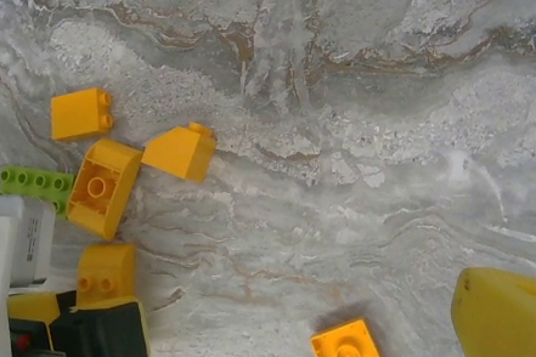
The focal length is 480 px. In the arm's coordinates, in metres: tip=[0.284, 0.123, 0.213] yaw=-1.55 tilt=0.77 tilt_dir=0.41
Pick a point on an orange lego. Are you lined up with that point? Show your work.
Orange lego: at (345, 351)
Spot straight below the gripper: (339, 257)
Gap right in the image ~ 0.000 m
Gap up in the image ~ -0.049 m
Image right, in the arm's axes = (cos(yaw), sin(yaw)) = (cos(-1.55), sin(-1.55)) = (0.021, -1.000)
Image up, in the arm's axes = (-sin(yaw), cos(yaw)) = (1.000, 0.021)
Move = gap right * image right + gap up * image up = 0.000 * (0.021, -1.000) + (-0.049) * (1.000, 0.021) = (-0.049, -0.001) m
New position = tip + move = (0.284, 0.123) + (-0.049, -0.001) = (0.235, 0.122) m
Distance to move = sqrt((-0.049)**2 + (-0.001)**2) = 0.049 m
Lined up (within 0.02 m)? 0.049 >= 0.02, so no
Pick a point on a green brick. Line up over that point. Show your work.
Green brick: at (51, 187)
Spot straight below the gripper: (339, 257)
Gap right in the image ~ -0.193 m
Gap up in the image ~ 0.049 m
Image right, in the arm's axes = (cos(yaw), sin(yaw)) = (cos(-1.55), sin(-1.55)) = (0.021, -1.000)
Image up, in the arm's axes = (-sin(yaw), cos(yaw)) = (1.000, 0.021)
Move = gap right * image right + gap up * image up = -0.193 * (0.021, -1.000) + 0.049 * (1.000, 0.021) = (0.045, 0.194) m
New position = tip + move = (0.284, 0.123) + (0.045, 0.194) = (0.329, 0.317) m
Distance to move = sqrt(0.045**2 + 0.194**2) = 0.199 m
Lined up before the move (within 0.02 m)? 0.199 >= 0.02, so no
